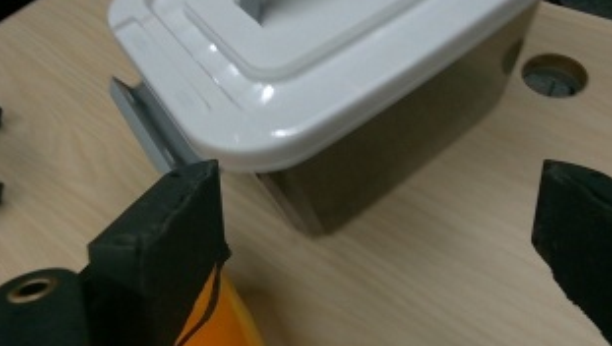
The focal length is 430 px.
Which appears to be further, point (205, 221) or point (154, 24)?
point (154, 24)

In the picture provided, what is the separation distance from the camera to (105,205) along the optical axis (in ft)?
1.103

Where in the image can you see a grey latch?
(148,122)

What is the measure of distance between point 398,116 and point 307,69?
0.063m

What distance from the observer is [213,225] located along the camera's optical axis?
0.090 metres

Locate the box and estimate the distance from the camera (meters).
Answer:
(339, 57), 0.194 meters

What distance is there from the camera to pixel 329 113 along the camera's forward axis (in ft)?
0.585

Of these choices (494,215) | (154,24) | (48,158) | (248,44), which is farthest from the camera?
(48,158)

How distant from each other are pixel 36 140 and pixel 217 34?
0.854ft

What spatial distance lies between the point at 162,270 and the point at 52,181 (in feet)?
1.119

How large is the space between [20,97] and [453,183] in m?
0.406

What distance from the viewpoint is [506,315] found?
0.237 meters

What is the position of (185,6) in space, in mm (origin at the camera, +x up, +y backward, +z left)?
(92, -238, 66)

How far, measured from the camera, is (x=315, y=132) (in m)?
0.179

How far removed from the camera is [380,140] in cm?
23.8

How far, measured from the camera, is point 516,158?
0.939ft

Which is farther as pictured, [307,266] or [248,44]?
[307,266]

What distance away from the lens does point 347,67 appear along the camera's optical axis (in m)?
0.190

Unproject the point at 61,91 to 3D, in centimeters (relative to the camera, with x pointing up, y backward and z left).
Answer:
(7.8, -41.9, 23.0)
